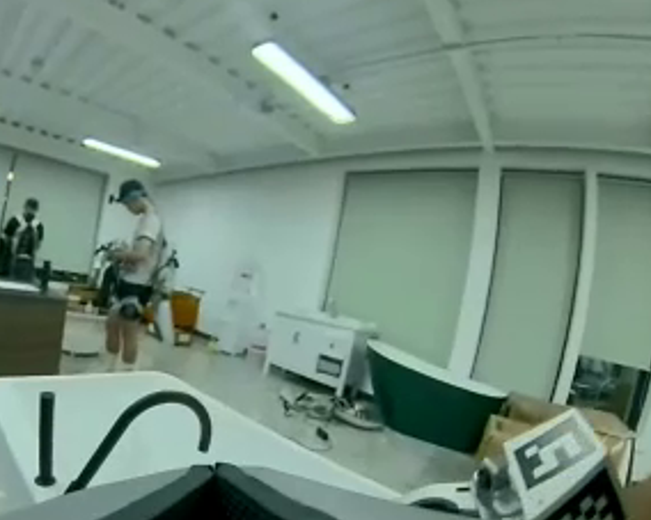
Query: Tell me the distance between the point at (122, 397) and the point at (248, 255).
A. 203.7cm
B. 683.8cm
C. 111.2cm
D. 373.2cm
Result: D
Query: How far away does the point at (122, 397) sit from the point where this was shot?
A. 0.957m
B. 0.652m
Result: A
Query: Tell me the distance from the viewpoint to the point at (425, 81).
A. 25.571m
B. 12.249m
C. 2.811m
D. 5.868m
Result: C
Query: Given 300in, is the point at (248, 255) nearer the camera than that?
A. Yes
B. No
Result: A
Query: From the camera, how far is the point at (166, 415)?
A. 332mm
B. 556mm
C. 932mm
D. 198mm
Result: C
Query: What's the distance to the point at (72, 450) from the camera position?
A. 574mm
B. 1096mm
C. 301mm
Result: A
